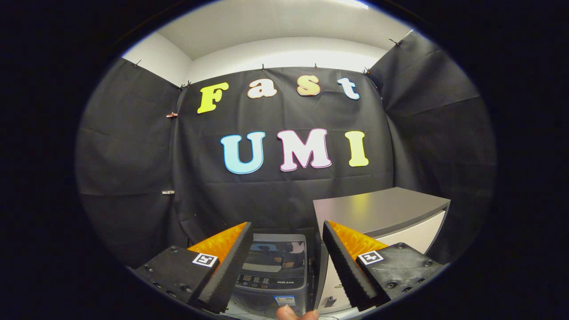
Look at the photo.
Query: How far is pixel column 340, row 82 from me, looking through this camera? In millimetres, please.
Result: Its depth is about 997 millimetres.
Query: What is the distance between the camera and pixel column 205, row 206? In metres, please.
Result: About 0.919 metres from the camera.
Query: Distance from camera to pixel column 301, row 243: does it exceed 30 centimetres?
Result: Yep.
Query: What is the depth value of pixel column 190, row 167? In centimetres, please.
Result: Estimated at 92.2 centimetres.
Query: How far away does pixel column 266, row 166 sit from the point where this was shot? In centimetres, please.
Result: Approximately 95.5 centimetres.
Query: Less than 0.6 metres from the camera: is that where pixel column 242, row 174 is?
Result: Nope.
